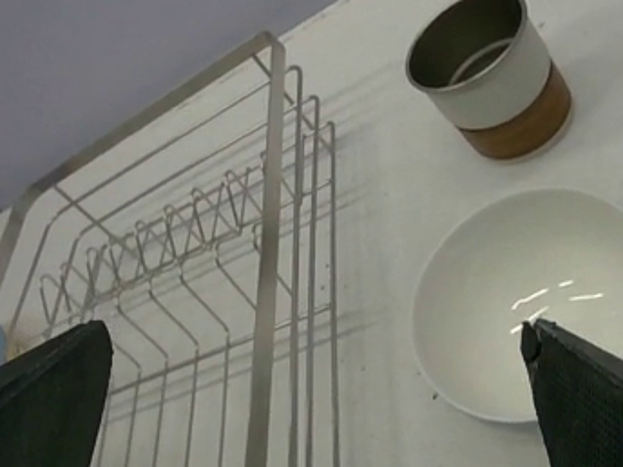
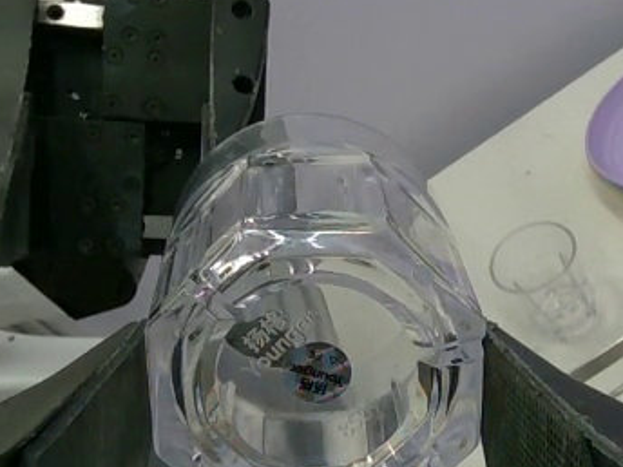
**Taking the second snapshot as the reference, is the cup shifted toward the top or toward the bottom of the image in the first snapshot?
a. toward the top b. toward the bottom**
a.

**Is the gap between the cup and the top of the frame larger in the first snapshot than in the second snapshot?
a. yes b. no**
b.

